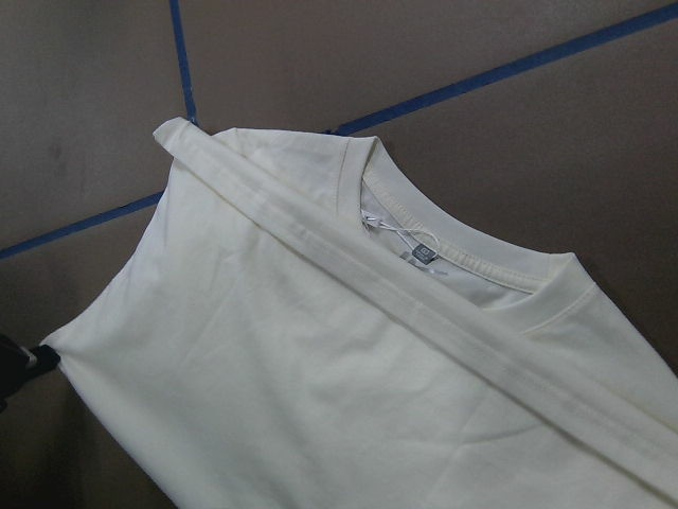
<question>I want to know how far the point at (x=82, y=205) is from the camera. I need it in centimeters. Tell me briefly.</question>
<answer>Approximately 49.7 cm.</answer>
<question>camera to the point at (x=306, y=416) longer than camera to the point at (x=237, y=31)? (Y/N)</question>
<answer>N</answer>
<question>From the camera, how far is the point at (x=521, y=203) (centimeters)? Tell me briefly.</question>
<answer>It's roughly 33.8 cm from the lens.</answer>
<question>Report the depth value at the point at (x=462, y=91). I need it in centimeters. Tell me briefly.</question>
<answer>It's 36.1 cm away.</answer>
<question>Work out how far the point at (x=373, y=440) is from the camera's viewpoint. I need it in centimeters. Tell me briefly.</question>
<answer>34.9 cm.</answer>
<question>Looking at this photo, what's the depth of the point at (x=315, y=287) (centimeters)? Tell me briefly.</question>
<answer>Maybe 38.2 cm.</answer>
